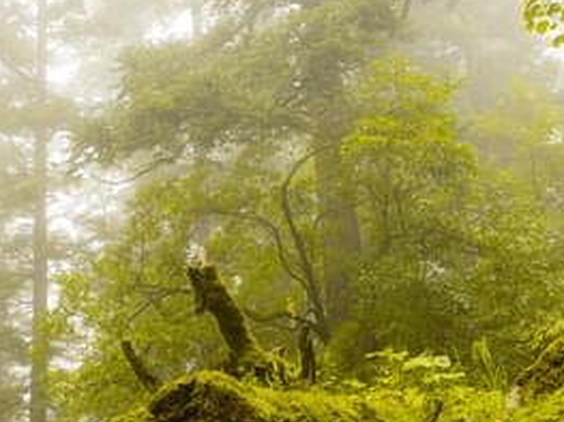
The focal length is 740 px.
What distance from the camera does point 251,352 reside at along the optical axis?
5127 mm

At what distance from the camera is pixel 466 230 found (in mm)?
10093

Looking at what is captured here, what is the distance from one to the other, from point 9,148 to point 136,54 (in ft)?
43.4

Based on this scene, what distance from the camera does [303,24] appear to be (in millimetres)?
13046

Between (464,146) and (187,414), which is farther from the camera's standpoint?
(464,146)

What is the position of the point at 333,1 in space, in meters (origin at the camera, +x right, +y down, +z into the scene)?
(0.78, -3.52, 13.03)

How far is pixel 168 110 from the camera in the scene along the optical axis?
11907 millimetres

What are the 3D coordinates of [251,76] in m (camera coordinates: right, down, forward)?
(-0.57, -2.29, 12.84)

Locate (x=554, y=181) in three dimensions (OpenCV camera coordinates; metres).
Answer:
(5.73, -0.62, 17.76)

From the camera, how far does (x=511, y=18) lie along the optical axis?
1218 inches

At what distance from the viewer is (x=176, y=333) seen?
31.1 ft

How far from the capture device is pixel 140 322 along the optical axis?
976 centimetres

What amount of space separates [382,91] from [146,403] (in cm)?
857

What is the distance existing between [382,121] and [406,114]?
1302 mm

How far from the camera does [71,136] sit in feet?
41.8

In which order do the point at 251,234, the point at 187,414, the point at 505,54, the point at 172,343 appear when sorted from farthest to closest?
the point at 505,54 > the point at 251,234 > the point at 172,343 > the point at 187,414

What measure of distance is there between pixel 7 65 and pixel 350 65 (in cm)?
1274

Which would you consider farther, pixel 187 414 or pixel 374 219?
pixel 374 219

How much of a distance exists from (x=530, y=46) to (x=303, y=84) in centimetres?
1991

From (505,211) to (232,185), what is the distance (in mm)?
3573

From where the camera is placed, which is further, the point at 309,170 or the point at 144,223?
the point at 309,170

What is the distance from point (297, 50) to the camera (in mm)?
13008

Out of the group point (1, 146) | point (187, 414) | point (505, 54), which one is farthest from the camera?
point (505, 54)
